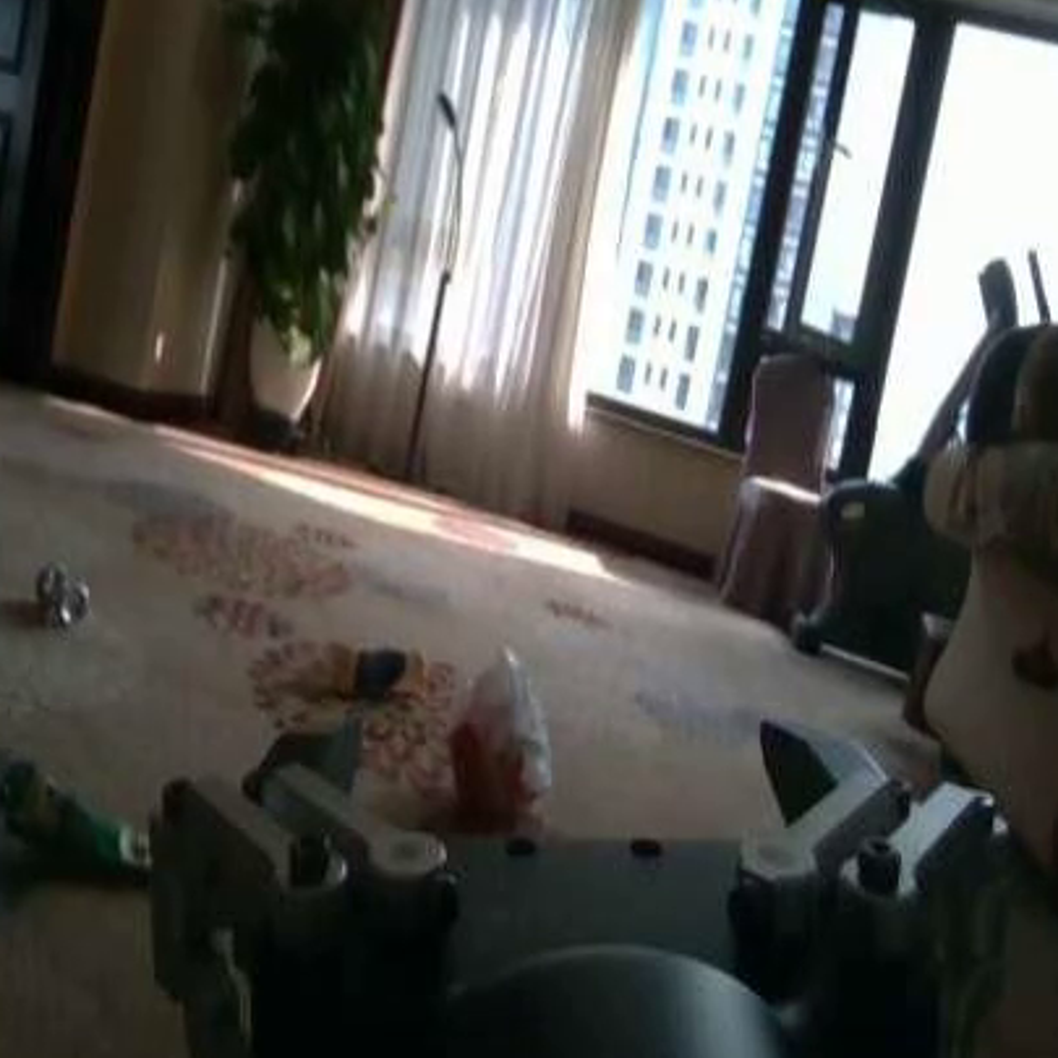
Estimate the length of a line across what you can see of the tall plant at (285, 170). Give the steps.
Actual size: about 61.0 cm
Edges: (232, 172), (375, 169)
Size in the image = sqrt((375 - 232)^2 + (172 - 169)^2) = 143 px
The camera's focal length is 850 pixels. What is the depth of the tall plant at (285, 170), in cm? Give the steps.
Depth = focal length * actual size / size in the image = 850 * 61.0 / 143 = 362.6 cm
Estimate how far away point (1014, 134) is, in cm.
399.1
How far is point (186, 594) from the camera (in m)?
1.78
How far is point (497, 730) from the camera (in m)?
1.25
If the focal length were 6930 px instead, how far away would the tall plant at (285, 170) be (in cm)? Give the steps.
Depth = focal length * actual size / size in the image = 6930 * 61.0 / 143 = 2956.2 cm
